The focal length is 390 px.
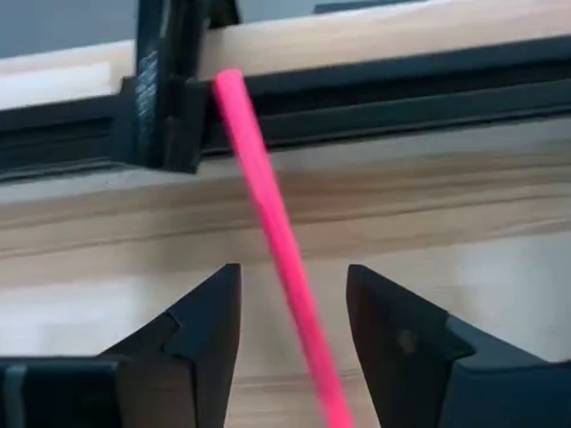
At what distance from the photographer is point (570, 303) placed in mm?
129

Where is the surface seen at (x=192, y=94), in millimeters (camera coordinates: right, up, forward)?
(-27, 34, 109)

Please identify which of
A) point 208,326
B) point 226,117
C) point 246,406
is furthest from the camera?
point 246,406

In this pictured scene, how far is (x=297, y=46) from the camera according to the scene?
12.7 centimetres

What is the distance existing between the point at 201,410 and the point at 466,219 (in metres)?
0.106

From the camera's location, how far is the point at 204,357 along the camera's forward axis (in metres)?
0.061

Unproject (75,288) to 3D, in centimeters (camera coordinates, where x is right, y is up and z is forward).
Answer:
(-7.4, -2.6, 13.1)

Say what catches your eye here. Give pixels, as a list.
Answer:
- pink pencil [259,202]

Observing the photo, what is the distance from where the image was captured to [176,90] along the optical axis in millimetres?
108

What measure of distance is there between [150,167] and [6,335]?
0.088m

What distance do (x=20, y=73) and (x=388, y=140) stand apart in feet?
0.435

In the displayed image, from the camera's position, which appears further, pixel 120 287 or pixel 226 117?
pixel 120 287

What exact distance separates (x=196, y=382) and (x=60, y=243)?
102 millimetres

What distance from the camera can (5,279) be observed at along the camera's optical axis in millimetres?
132

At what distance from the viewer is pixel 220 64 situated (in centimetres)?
12.9

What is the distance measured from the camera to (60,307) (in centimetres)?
13.1

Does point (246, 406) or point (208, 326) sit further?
point (246, 406)

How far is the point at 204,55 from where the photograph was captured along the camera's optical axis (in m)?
0.128
